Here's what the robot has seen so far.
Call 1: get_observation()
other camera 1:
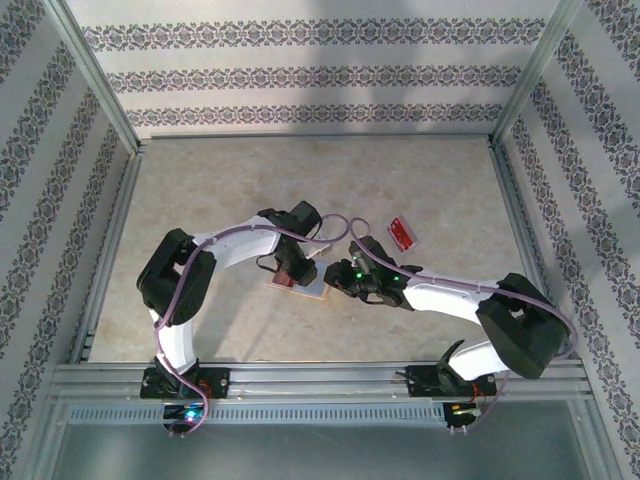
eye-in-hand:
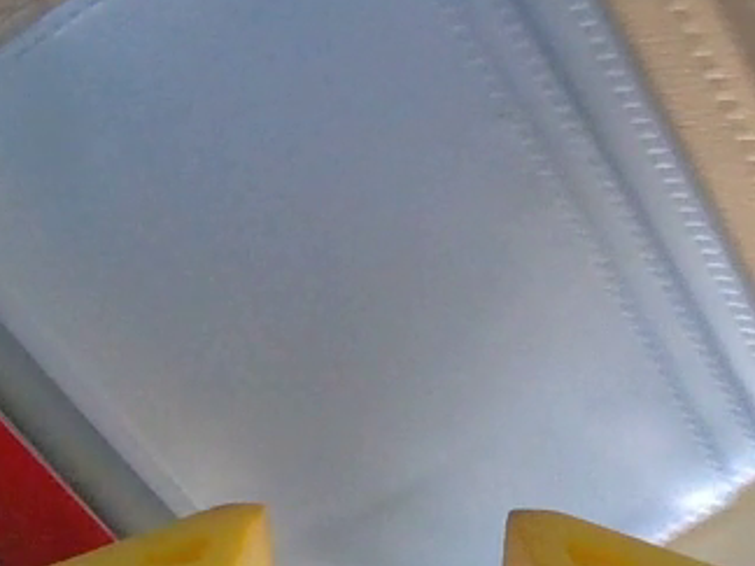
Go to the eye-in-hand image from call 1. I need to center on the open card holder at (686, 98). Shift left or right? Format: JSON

{"answer": "right"}

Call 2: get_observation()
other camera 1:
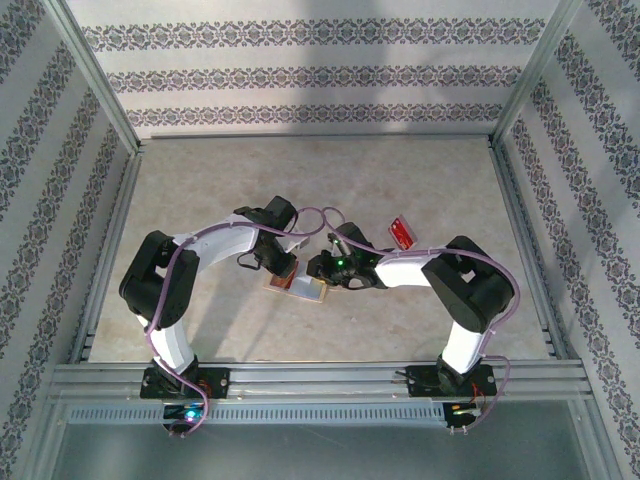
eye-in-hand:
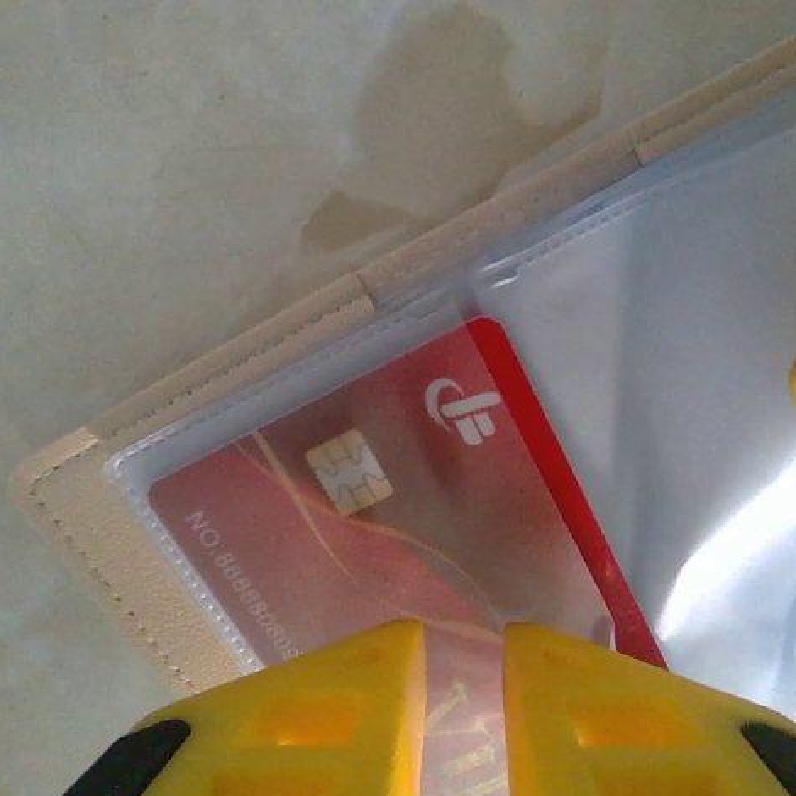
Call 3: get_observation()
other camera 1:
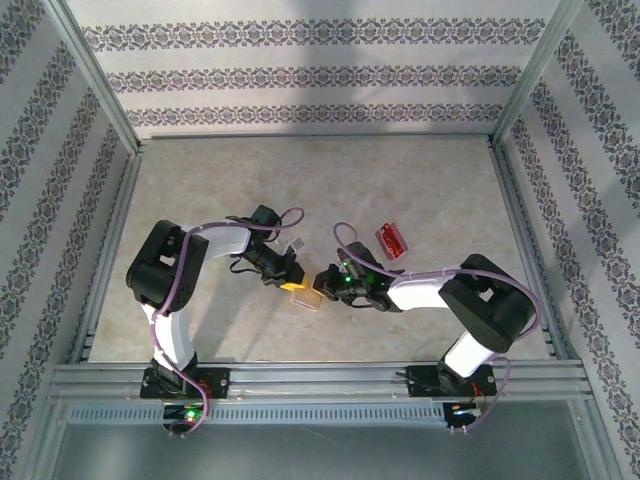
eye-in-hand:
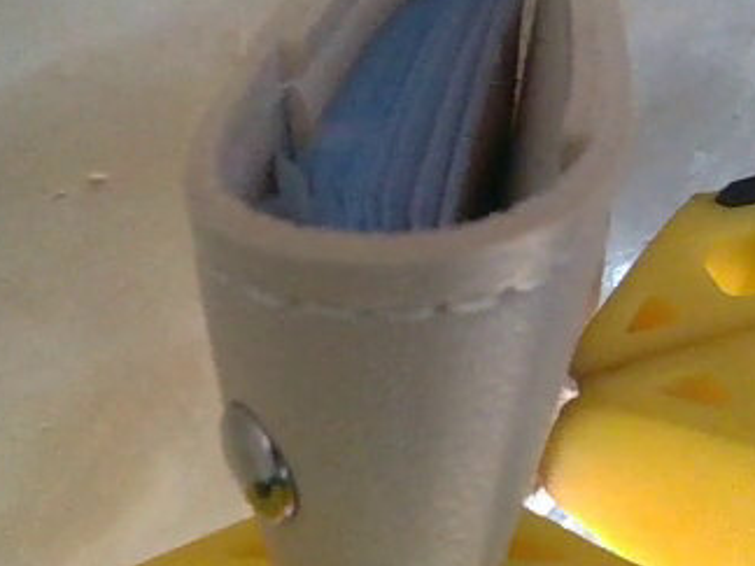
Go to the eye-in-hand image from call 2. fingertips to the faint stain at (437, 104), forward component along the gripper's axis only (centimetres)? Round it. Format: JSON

{"answer_cm": 3}

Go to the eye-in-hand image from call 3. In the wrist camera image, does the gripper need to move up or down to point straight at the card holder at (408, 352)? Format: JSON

{"answer": "up"}

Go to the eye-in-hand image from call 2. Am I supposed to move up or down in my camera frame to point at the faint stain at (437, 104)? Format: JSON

{"answer": "up"}

